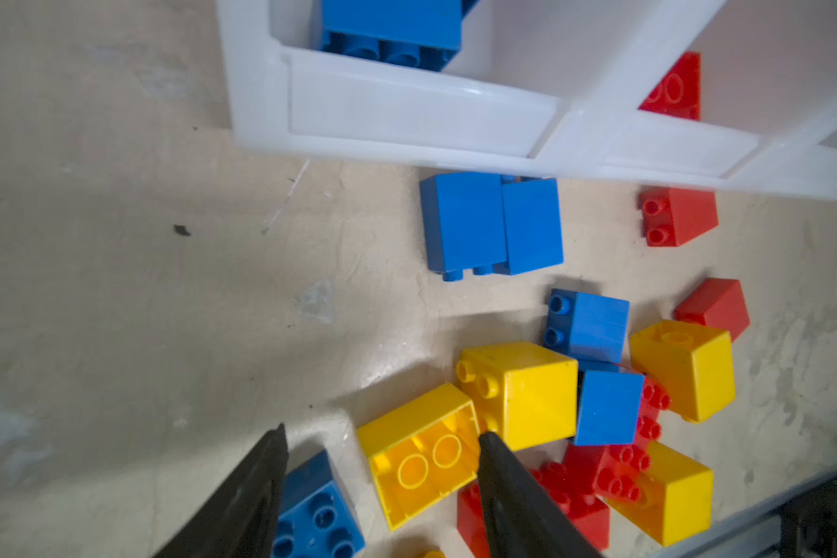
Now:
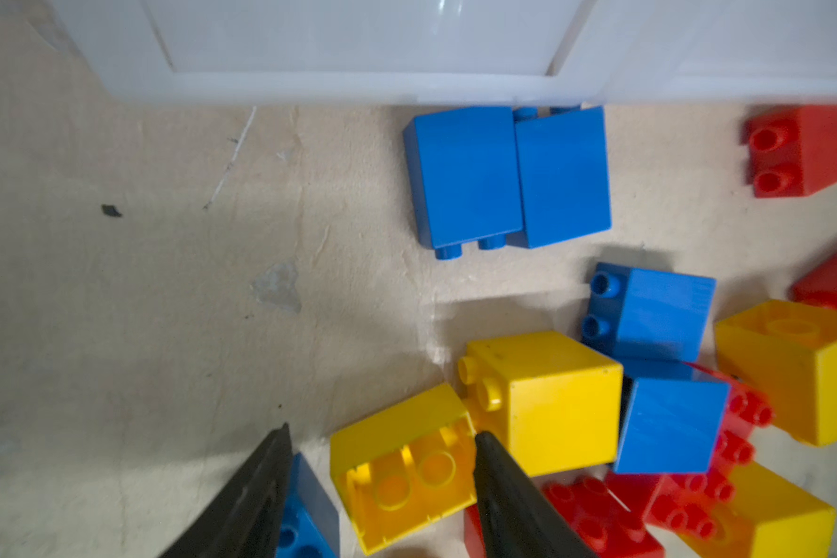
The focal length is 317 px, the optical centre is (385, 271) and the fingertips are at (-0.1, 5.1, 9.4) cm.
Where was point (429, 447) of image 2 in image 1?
[439, 433]
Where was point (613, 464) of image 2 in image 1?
[573, 438]
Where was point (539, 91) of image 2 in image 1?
[522, 167]
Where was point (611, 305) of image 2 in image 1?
[564, 319]
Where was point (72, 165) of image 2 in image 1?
[152, 190]
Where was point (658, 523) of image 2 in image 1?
[603, 492]
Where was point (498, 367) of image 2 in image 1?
[493, 364]
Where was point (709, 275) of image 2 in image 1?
[624, 299]
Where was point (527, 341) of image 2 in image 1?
[507, 347]
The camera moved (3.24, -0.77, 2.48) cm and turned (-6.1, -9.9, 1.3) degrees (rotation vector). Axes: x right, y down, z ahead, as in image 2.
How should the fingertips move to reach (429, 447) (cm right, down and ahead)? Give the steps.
In image 1: (439, 433)
Lens distortion: small
Corrected for the turn = (439, 433) rotated by (6.1, 9.9, -1.3) degrees = (497, 397)
Shift in x = 497 - 429 = 68 px
Pixels from centre = 497 - 385 = 112 px
Depth = (focal length * move right - pixels from centre * move ahead) / shift = (317 * 3.24 - 112 * 2.48) / 68 = (1027.08 - 277.76) / 68 = 749.32 / 68 = 11.0 cm
Right of the camera ~ 1.5 cm
Down from the camera ~ 5.7 cm
Offset = (right, down, depth) - fingertips = (1.5, 5.7, 11.0) - (-0.1, 5.1, 9.4) = (1.6, 0.6, 1.6) cm
Would closing now pinch that exact spot? maybe
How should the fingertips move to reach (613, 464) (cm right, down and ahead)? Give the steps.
In image 1: (573, 438)
Lens distortion: small
Corrected for the turn = (573, 438) rotated by (6.1, 9.9, -1.3) degrees = (647, 410)
Shift in y = 410 - 464 = -54 px
Pixels from centre = 410 - 271 = 139 px
Depth = (focal length * move down - pixels from centre * move ahead) / shift = (317 * (-0.77) - 139 * 2.48) / (-54) = (-244.09 - 344.72) / (-54) = -588.81 / (-54) = 10.9 cm
Right of the camera ~ 7.9 cm
Down from the camera ~ 6.2 cm
Offset = (right, down, depth) - fingertips = (7.9, 6.2, 10.9) - (-0.1, 5.1, 9.4) = (8.0, 1.1, 1.5) cm
Would closing now pinch that exact spot? no
